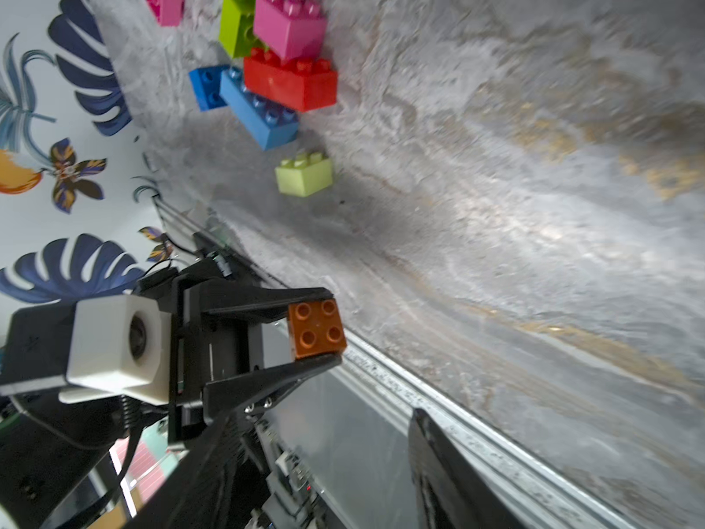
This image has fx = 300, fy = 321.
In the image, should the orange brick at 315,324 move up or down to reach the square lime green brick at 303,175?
Up

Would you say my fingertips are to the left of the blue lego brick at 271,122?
No

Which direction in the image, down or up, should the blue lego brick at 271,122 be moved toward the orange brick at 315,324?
Down

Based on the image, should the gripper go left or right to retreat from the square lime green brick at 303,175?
Right

